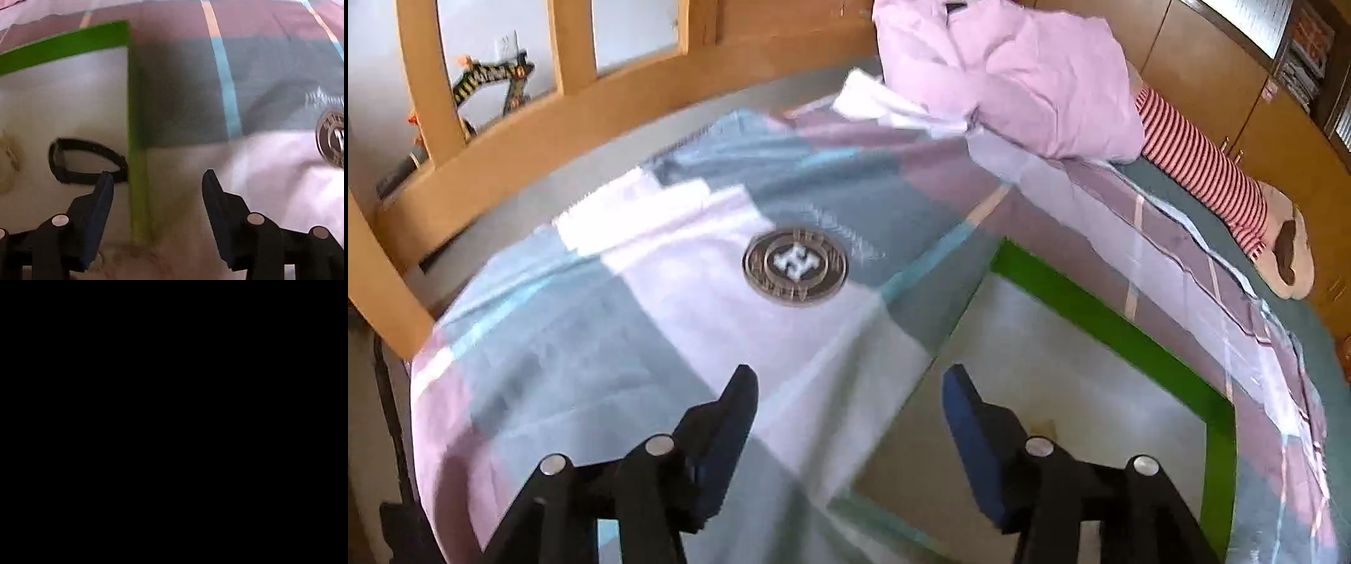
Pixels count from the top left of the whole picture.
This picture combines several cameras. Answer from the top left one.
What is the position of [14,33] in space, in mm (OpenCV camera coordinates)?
(-322, -212, 347)

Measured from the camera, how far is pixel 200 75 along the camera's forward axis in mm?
255

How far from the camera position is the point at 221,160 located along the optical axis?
206mm

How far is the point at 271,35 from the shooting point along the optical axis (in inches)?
11.07

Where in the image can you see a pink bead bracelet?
[142, 278]

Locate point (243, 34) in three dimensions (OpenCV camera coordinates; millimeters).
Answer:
(103, -145, 285)

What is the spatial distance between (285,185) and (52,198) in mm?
221

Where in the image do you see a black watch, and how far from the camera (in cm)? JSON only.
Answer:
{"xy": [85, 161], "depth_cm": 21.5}

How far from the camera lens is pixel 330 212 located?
0.172 metres

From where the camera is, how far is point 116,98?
9.74 inches

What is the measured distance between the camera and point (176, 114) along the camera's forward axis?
233 millimetres

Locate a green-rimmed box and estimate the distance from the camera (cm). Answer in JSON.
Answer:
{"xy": [40, 49], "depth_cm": 21.4}

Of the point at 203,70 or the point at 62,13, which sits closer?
the point at 203,70

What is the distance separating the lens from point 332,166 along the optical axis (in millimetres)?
186

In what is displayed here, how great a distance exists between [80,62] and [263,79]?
0.711 feet

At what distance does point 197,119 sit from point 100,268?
16.9 cm

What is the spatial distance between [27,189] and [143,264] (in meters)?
0.141

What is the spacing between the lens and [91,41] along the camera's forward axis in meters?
0.219

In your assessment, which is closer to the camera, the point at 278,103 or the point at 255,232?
the point at 255,232

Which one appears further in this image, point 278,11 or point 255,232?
point 278,11
